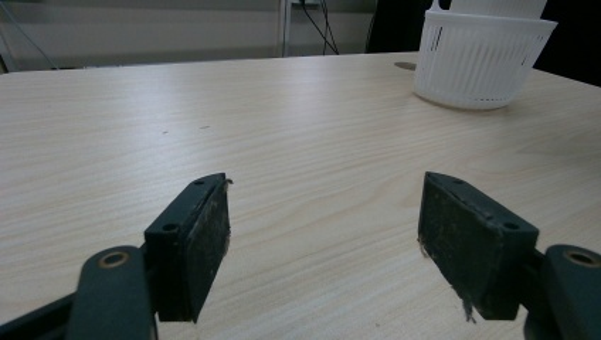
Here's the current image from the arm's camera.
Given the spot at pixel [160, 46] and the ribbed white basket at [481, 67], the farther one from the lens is the spot at pixel [160, 46].
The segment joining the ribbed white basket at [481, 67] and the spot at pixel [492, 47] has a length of 2.3 cm.
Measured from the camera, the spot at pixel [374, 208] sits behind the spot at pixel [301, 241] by 3.1 cm.
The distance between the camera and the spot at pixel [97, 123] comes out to 26.1 cm.
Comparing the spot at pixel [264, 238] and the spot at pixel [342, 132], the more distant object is the spot at pixel [342, 132].
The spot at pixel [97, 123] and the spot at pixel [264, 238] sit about 19.4 cm from each other.
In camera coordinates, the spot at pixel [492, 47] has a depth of 31.9 cm.
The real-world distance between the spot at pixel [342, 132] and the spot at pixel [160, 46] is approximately 138.5 cm.
